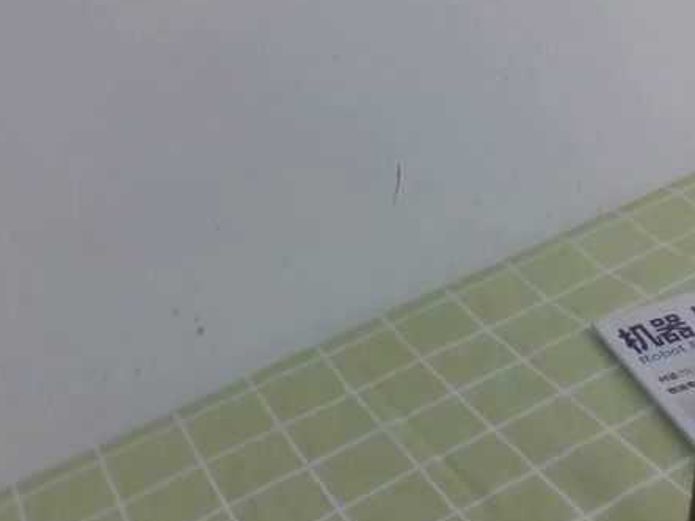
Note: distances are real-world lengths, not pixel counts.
**Question:** Quick check: how far is the point at (551, 347) from the point at (25, 269)? Round it.
**Answer:** 12 inches.

**Question:** Quick check: how far is the point at (187, 244) from the point at (289, 455)? Round it.
**Answer:** 5 inches.

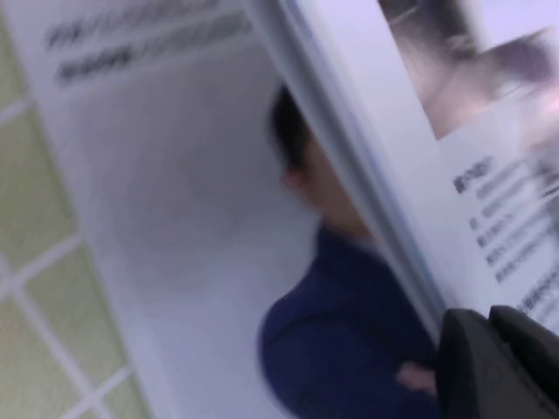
**Question:** Quick check: how far is the point at (54, 61) from the point at (175, 116)? Round it.
**Answer:** 2 inches.

**Question:** Quick check: how far is the point at (162, 301) from the point at (32, 150)? Round it.
**Answer:** 3 inches.

